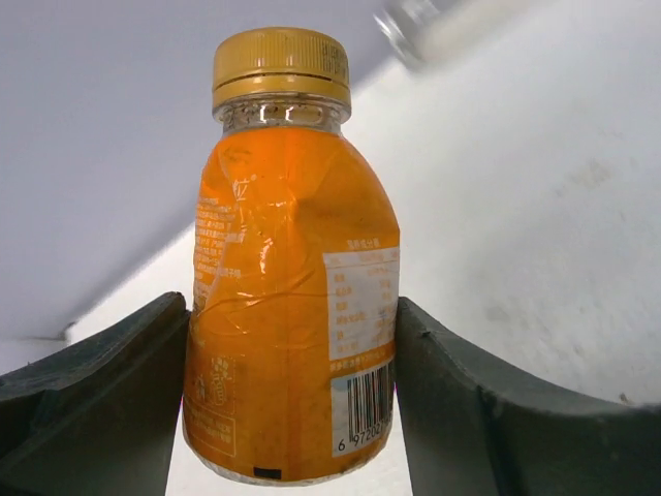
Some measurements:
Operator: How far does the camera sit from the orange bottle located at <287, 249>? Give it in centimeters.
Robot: 10.5
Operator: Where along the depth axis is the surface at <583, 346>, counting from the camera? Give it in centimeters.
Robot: 31.4
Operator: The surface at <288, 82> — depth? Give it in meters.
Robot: 0.113
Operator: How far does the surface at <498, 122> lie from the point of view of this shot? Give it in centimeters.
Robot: 38.5
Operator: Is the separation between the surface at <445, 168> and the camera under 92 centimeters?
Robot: Yes
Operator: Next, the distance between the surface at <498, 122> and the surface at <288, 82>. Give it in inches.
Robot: 12.5
